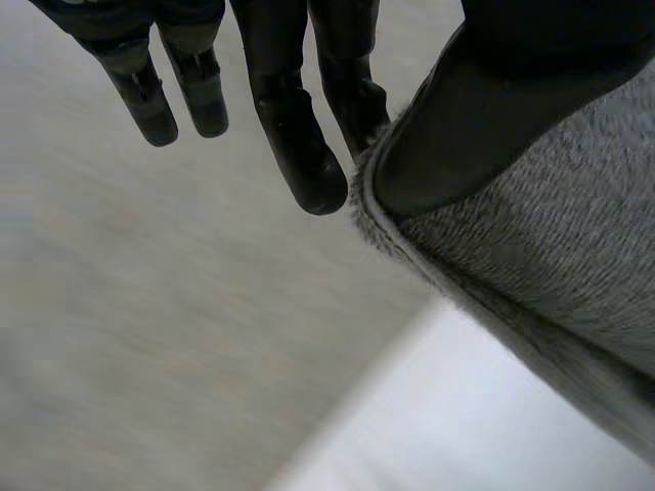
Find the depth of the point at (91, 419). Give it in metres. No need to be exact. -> 0.50 metres
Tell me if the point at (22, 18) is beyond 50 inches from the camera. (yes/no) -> no
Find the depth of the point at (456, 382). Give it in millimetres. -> 476 millimetres
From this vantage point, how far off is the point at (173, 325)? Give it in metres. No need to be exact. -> 0.53 metres
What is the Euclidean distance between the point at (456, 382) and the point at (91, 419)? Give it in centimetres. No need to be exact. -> 45 centimetres
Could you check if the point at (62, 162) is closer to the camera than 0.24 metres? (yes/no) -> no
